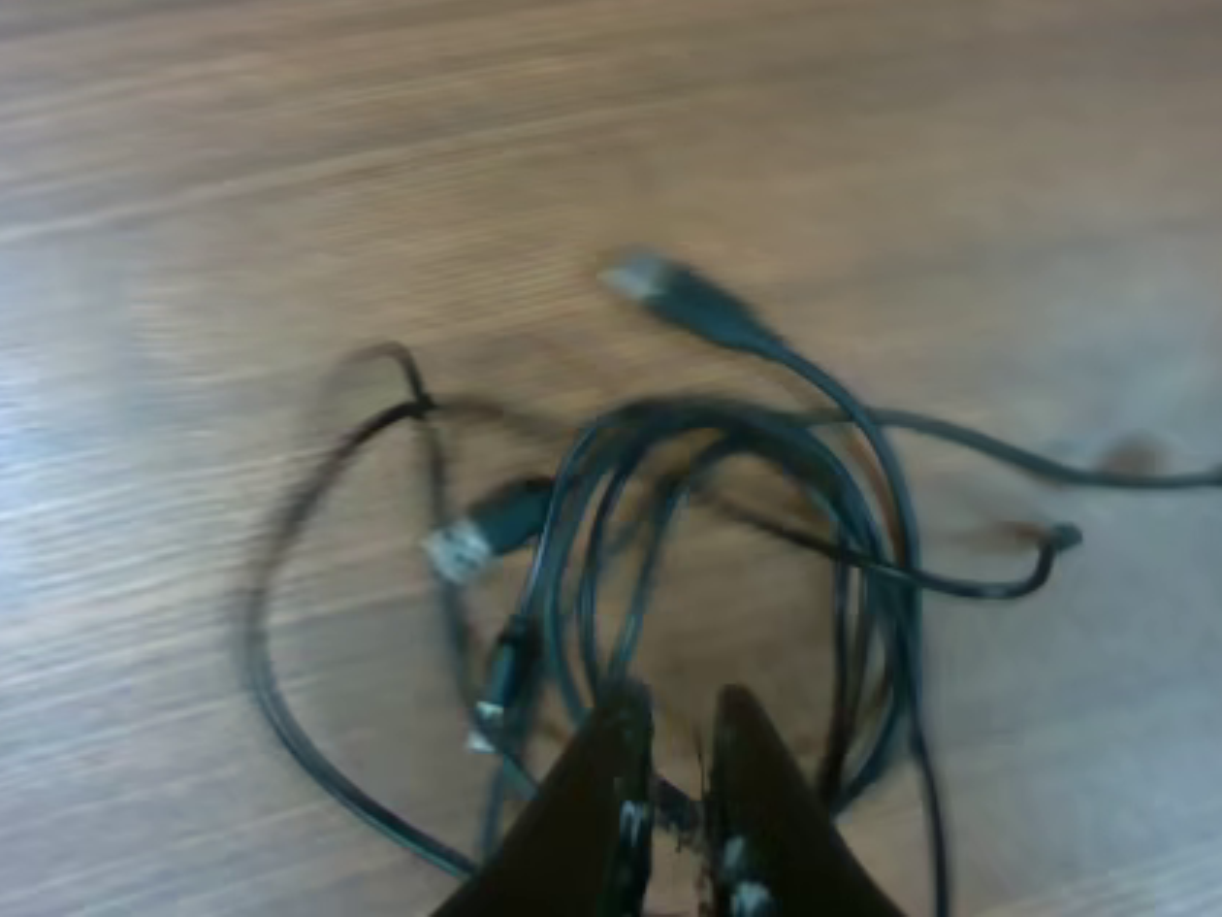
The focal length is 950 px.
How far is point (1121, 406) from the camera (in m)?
0.277
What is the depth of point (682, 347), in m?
0.252
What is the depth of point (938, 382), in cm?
26.5
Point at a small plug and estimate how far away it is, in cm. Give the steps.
Position in the image: (504, 519)
Edge pixels: (434, 568), (552, 488)
Size in the image = √((552 − 434)² + (568 − 488)²) = 143 px
True size ≈ 3.5 cm
Distance = focal length × true size ÷ size in the image = 950 × 3.5 ÷ 143 = 23.3 cm
